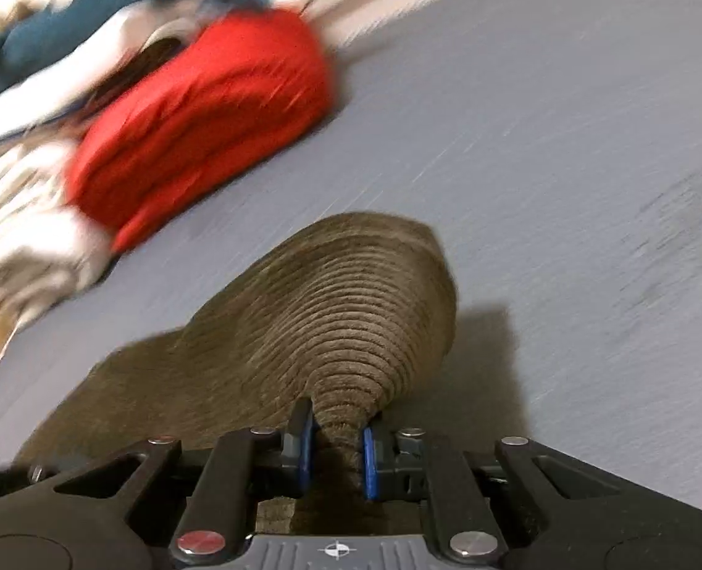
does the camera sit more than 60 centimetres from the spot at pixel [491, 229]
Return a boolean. False
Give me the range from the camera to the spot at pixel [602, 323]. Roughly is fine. 26 centimetres
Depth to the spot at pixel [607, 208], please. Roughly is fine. 32 centimetres
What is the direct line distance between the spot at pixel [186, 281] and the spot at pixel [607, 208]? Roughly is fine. 56 centimetres
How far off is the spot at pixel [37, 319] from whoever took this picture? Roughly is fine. 109 centimetres
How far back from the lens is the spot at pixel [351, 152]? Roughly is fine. 63 centimetres
